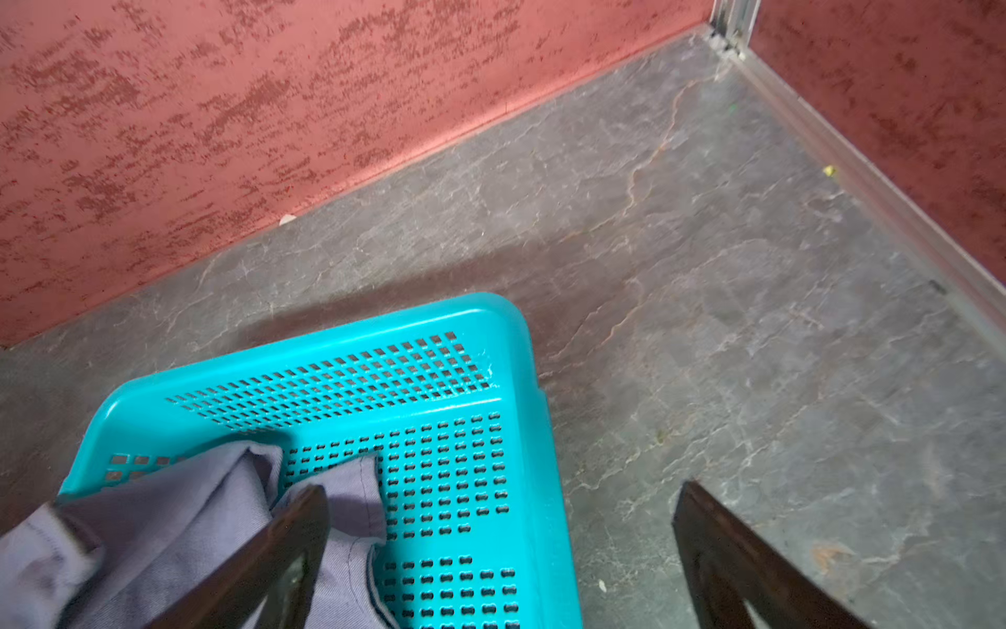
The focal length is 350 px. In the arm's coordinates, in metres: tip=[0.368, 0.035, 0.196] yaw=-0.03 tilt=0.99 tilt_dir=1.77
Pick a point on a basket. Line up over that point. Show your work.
Basket: pixel (490, 310)
Going straight down, the gripper lands at: (558, 511)
Gap right in the picture ≈ -0.034 m
Gap up in the picture ≈ 0.103 m
Picture right, in the arm's axes = (cos(yaw), sin(yaw)) = (cos(-0.03), sin(-0.03)) = (1.000, -0.030)
Picture up, in the arm's axes = (-sin(yaw), cos(yaw)) = (0.030, 1.000)
Move = gap right · picture right + gap up · picture up = -0.034 · (1.000, -0.030) + 0.103 · (0.030, 1.000) = (-0.031, 0.104) m
Target = tip + move = (0.368, 0.035) + (-0.031, 0.104) = (0.337, 0.139) m
Length of the move = √((-0.031)² + 0.104²) = 0.109 m
Lined up to begin with (within 0.02 m)? 0.109 ≥ 0.02, so no
